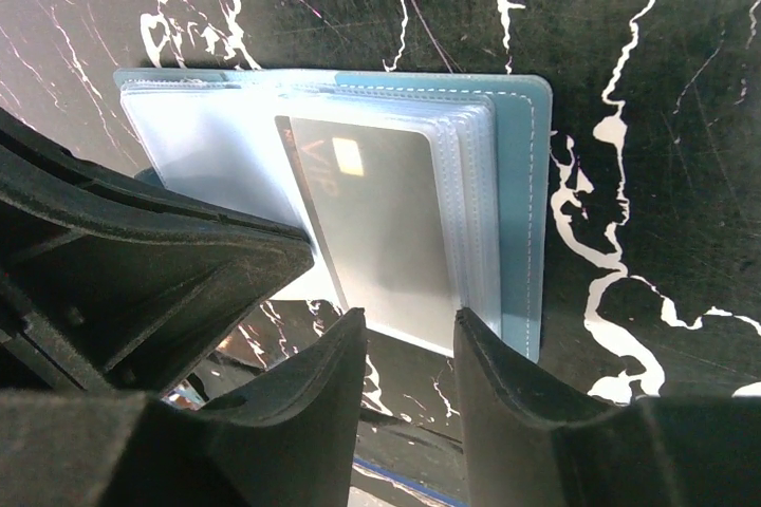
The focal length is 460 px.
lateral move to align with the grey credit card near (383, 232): Left by 0.3 inches
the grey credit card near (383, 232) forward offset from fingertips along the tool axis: 0.7 inches
